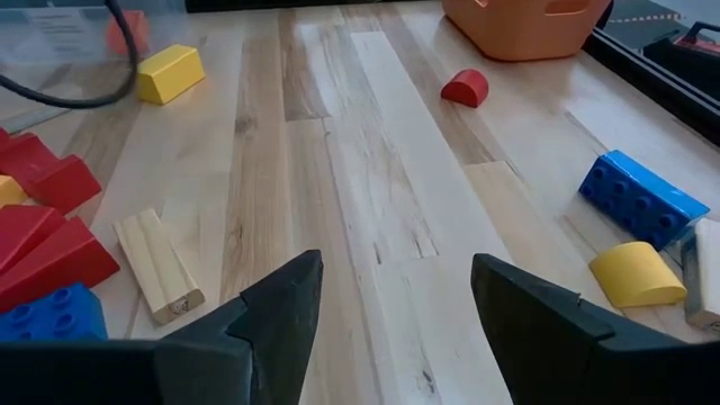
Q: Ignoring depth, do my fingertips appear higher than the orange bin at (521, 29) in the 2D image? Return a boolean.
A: False.
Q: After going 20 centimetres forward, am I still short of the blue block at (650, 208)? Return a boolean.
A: false
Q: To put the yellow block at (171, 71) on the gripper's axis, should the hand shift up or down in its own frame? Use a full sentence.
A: In the gripper's own frame, pointing straight at the yellow block at (171, 71) requires the gripper to move up.
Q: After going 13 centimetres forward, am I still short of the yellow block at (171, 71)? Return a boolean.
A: true
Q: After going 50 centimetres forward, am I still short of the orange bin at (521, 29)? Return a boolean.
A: false
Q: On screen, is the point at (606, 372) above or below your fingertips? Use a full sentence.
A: In the frame, the point at (606, 372) is below the fingertips.
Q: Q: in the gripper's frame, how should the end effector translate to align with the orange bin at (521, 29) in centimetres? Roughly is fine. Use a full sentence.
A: Getting the TCP in line with the orange bin at (521, 29) takes 15 centimetres right and 9 centimetres up.
